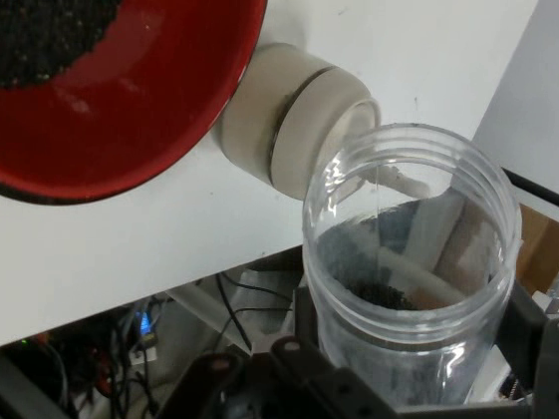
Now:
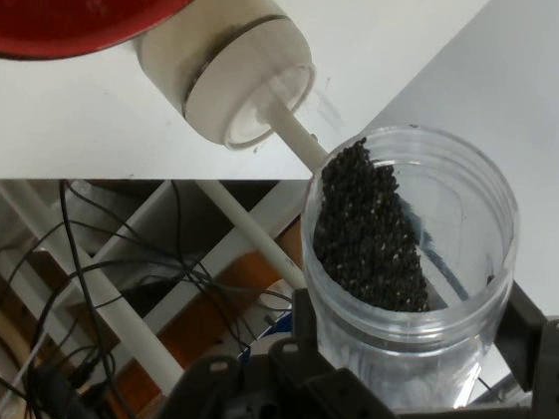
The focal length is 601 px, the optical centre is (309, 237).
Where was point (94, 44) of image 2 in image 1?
[165, 159]
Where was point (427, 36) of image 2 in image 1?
[506, 18]
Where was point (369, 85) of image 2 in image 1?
[462, 88]
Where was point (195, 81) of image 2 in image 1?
[272, 154]
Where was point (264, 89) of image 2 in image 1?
[332, 137]
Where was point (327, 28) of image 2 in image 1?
[392, 55]
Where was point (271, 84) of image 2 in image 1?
[337, 130]
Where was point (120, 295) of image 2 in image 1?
hidden
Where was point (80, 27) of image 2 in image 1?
[149, 150]
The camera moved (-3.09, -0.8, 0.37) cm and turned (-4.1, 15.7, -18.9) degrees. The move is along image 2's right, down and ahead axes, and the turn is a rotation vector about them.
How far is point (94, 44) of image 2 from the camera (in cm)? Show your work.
Match in image 1: (165, 159)
Lens distortion: small
With the camera's turn undone = (165, 159) rotated by (4.1, -15.7, 18.9) degrees = (20, 27)
Parallax in x = 20 − 94 = -74 px
Pixels from centre = 20 − 309 = -289 px
Depth = (focal length × move right − pixels from centre × move ahead) ÷ parallax = (601 × (-3.09) − (-289) × 0.37) ÷ (-74) = (-1857.09 − (-106.93)) ÷ (-74) = -1750.16 ÷ (-74) = 23.7 cm
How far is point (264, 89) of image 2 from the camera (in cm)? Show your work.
Match in image 1: (332, 137)
Lens distortion: small
With the camera's turn undone = (332, 137) rotated by (4.1, -15.7, 18.9) degrees = (207, 76)
Parallax in x = 207 − 264 = -57 px
Pixels from centre = 207 − 309 = -102 px
Depth = (focal length × move right − pixels from centre × move ahead) ÷ parallax = (601 × (-3.09) − (-102) × 0.37) ÷ (-57) = (-1857.09 − (-37.74)) ÷ (-57) = -1819.35 ÷ (-57) = 31.9 cm
